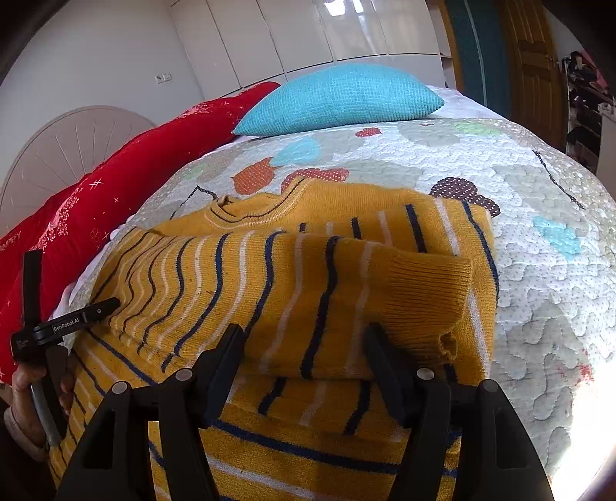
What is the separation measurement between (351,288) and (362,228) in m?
0.060

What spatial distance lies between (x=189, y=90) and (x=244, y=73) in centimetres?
55.3

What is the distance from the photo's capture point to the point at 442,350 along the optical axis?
0.088m

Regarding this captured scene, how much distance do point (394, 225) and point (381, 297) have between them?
62 mm

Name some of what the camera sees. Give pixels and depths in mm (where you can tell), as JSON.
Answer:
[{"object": "folded-in sleeve", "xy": [385, 285], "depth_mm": 116}, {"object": "turquoise pillow", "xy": [339, 100], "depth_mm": 367}, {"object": "headboard", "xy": [69, 150]}]

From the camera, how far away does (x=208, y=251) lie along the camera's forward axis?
165 mm

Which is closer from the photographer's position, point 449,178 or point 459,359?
point 459,359

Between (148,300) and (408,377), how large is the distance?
0.728 feet

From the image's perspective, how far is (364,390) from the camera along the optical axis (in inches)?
3.84

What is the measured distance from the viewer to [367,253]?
12.1 centimetres

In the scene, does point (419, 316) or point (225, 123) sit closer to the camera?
point (419, 316)

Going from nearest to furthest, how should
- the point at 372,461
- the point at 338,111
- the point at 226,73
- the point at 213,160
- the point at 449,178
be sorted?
the point at 372,461 < the point at 449,178 < the point at 338,111 < the point at 213,160 < the point at 226,73

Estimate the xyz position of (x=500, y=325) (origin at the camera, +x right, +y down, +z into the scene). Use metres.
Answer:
(0.113, 0.035, 0.098)

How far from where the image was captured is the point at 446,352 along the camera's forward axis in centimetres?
8.7

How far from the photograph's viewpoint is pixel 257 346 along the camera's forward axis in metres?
0.126

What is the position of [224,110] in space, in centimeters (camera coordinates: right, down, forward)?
(-27.9, -54.6, 66.8)

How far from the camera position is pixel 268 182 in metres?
0.316

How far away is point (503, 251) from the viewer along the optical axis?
12.8 centimetres
